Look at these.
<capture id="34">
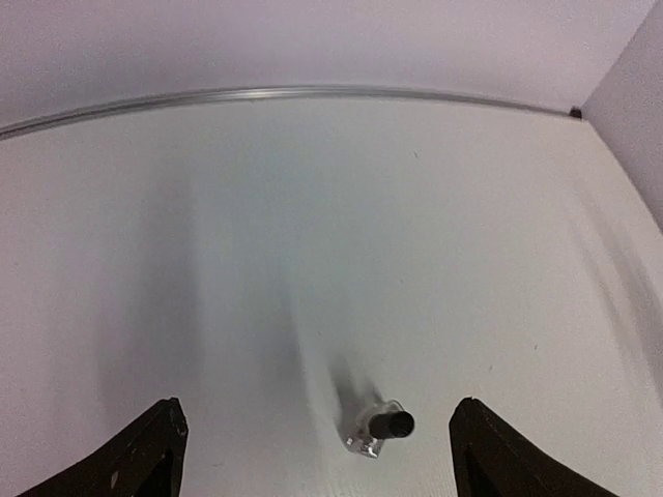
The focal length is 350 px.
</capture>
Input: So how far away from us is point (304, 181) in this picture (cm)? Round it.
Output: 30 centimetres or so.
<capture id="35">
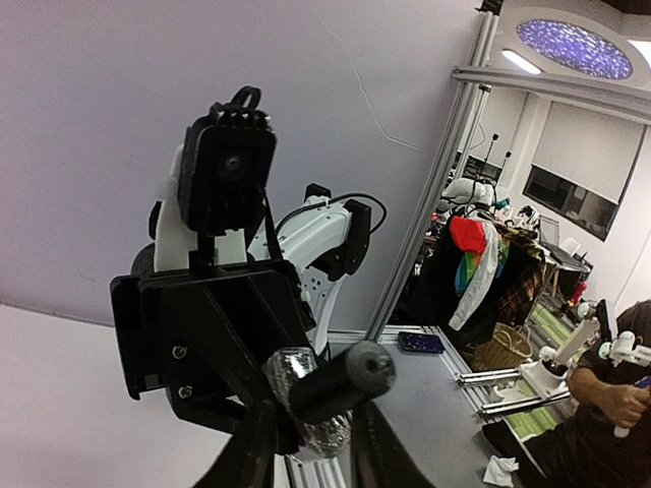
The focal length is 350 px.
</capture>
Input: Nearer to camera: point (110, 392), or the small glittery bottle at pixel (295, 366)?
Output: That would be the small glittery bottle at pixel (295, 366).
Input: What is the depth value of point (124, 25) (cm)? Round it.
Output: Roughly 48 centimetres.
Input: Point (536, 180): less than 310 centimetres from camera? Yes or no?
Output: no
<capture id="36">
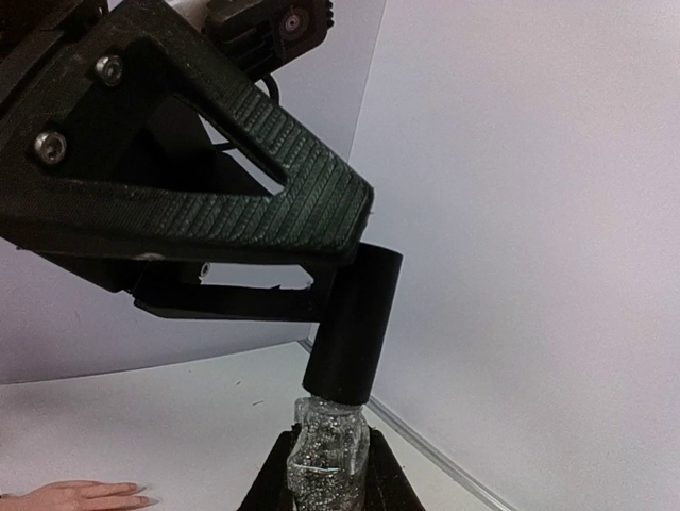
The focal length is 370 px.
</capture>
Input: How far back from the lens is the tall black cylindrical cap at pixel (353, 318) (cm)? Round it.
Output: Around 8 centimetres.
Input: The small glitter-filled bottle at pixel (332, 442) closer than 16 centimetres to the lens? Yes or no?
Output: yes
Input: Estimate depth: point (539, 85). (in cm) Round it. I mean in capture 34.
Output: 52 centimetres.
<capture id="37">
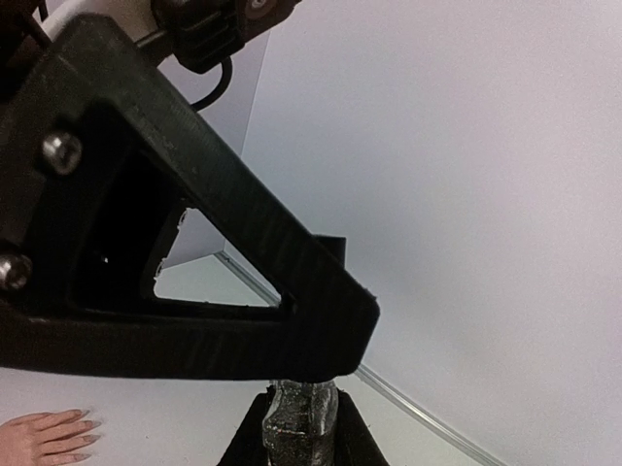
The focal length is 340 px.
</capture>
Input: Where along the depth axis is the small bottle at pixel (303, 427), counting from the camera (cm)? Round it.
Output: The camera is 7 centimetres from the small bottle at pixel (303, 427).
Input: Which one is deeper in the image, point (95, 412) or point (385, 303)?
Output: It would be point (385, 303).
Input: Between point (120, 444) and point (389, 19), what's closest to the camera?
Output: Point (120, 444) is closest.
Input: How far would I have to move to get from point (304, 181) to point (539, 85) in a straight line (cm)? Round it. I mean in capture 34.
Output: Around 52 centimetres.
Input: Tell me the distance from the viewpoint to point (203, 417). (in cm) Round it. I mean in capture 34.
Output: Looks like 20 centimetres.
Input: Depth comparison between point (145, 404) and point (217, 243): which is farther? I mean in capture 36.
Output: Looks like point (145, 404).
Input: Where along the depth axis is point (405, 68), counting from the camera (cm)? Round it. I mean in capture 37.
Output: Point (405, 68) sits about 48 centimetres away.
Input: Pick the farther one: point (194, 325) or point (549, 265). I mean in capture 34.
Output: Point (549, 265) is the farther one.
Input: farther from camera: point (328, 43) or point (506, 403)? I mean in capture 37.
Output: Point (328, 43) is the farther one.
